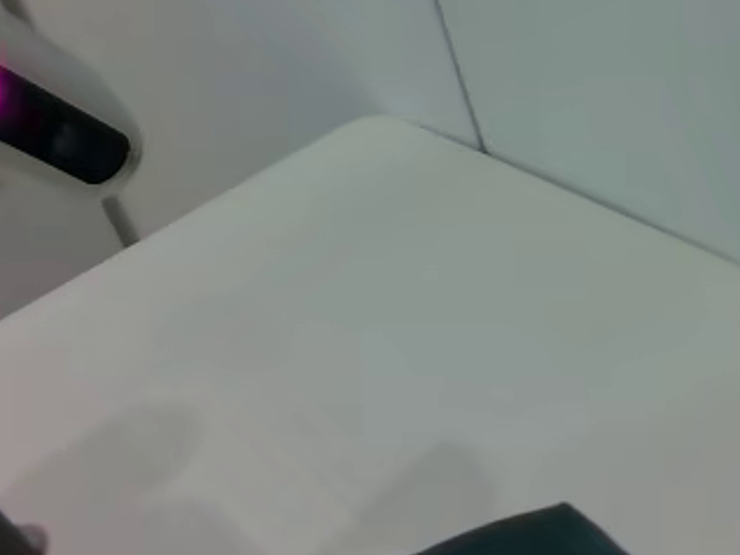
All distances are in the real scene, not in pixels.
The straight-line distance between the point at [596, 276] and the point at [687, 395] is 10.6 cm.
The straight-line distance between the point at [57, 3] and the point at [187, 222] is 51.8 cm.
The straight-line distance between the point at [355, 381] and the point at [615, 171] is 16.1 cm.
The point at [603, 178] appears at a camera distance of 69.3 cm.
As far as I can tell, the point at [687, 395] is 60.3 cm from the camera.
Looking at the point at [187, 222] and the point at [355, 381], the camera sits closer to the point at [355, 381].
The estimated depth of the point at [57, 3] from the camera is 130.8 cm.
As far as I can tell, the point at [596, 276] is 69.3 cm from the camera.
